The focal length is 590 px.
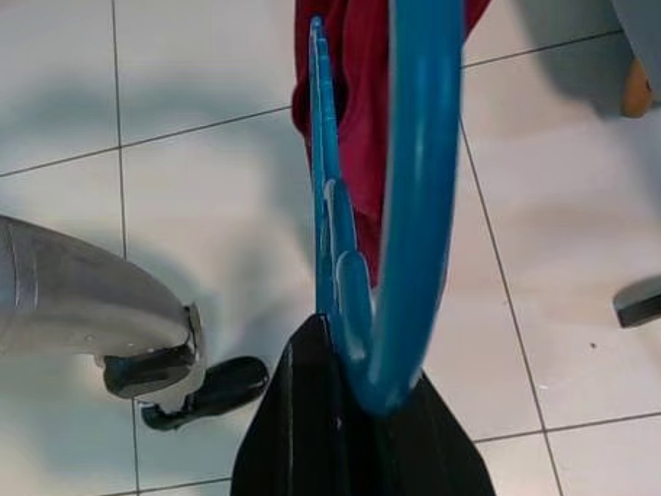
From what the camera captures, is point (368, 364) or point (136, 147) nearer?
point (368, 364)

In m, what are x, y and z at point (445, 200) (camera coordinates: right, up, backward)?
(0.011, 0.005, -0.060)

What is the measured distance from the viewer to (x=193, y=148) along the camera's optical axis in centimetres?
100.7

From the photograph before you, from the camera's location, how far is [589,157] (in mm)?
909

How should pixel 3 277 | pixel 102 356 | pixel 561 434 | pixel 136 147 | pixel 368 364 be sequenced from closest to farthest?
1. pixel 368 364
2. pixel 3 277
3. pixel 102 356
4. pixel 561 434
5. pixel 136 147

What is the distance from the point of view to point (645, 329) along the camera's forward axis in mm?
818

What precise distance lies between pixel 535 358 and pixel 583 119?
0.381m

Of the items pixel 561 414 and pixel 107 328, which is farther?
pixel 561 414

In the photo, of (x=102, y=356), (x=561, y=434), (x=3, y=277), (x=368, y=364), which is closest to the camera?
(x=368, y=364)

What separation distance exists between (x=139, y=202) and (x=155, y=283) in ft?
1.776

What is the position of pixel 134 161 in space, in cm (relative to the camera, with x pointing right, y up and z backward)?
(-34.8, 15.3, -101.9)

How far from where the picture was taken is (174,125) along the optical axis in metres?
1.025

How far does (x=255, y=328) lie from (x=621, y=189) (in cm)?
57.8

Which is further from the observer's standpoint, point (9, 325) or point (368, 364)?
point (9, 325)

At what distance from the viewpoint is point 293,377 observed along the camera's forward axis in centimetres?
8.1

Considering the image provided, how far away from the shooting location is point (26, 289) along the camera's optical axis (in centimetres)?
35.8

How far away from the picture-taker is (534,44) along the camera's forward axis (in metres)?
0.979

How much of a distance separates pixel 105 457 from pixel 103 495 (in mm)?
53

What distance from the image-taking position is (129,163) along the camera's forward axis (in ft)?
3.343

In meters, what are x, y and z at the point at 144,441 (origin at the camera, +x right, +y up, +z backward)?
(-0.278, -0.288, -0.854)

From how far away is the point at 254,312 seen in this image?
0.901 meters

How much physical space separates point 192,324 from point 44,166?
25.71 inches

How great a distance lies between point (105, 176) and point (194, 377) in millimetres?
536
